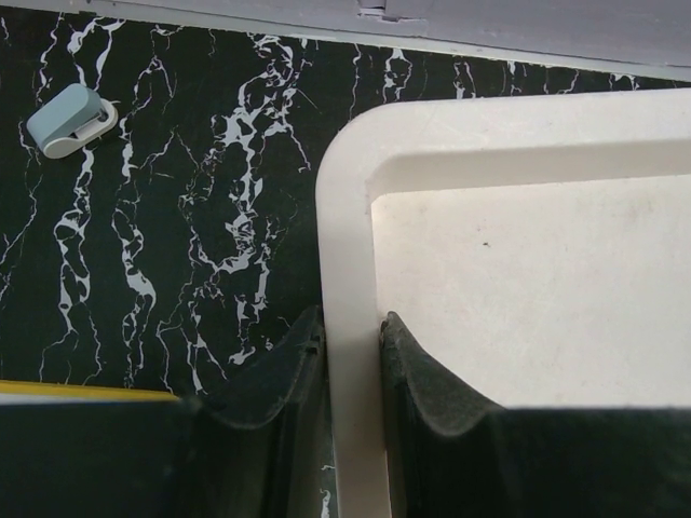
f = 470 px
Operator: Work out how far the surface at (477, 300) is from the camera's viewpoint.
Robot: The camera is 15.6 centimetres from the surface at (477, 300).
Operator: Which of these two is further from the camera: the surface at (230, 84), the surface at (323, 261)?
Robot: The surface at (230, 84).
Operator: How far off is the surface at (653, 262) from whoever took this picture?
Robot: The depth is 15.6 centimetres.
